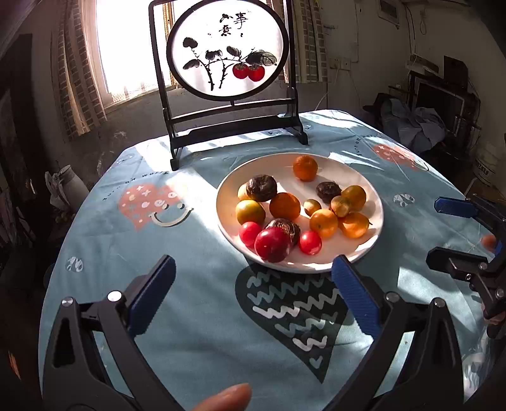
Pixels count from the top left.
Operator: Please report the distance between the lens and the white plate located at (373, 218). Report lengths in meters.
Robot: Roughly 0.24 m
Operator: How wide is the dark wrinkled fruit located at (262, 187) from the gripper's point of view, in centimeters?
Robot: Roughly 4 cm
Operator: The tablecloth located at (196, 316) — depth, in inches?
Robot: Roughly 7 in
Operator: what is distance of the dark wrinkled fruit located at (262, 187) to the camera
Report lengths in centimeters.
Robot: Roughly 26 cm
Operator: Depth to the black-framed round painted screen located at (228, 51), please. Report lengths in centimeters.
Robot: Roughly 37 cm
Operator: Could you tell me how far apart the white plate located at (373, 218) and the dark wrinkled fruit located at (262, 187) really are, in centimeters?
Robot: Roughly 17 cm
